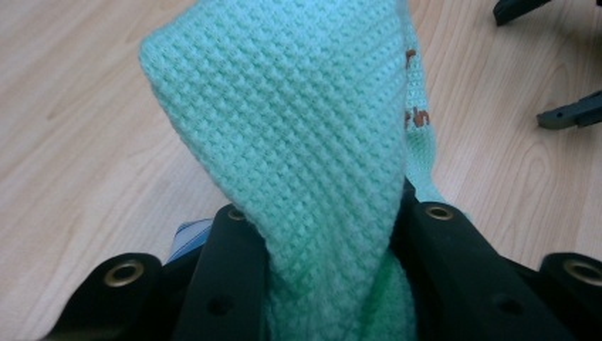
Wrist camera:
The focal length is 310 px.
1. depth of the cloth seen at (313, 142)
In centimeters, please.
6.9 centimeters.
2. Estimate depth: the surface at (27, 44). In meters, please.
0.224 meters.
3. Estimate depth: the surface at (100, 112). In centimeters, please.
20.8 centimeters.
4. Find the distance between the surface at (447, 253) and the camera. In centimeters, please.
6.3 centimeters.
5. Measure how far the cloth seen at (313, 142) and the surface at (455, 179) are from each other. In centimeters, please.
16.6 centimeters.
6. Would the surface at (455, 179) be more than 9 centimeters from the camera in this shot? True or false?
True.
